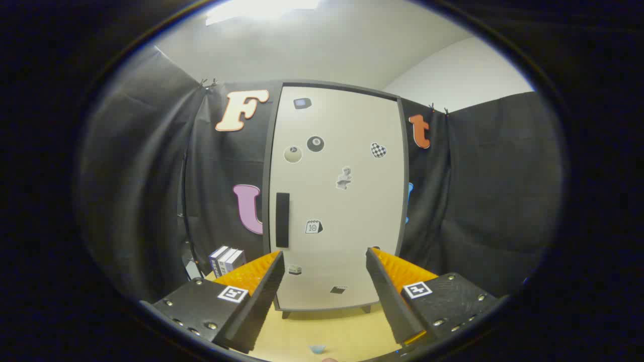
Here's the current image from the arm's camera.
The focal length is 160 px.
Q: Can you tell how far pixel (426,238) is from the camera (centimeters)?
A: Depth: 99.3 centimeters.
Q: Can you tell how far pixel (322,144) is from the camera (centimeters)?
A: Depth: 37.8 centimeters.
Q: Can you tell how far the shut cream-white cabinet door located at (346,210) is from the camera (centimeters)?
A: Depth: 39.2 centimeters.
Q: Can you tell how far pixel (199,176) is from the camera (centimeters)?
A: Depth: 70.1 centimeters.
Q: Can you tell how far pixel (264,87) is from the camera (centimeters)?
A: Depth: 76.1 centimeters.
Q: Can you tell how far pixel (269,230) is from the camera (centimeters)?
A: Depth: 35.7 centimeters.
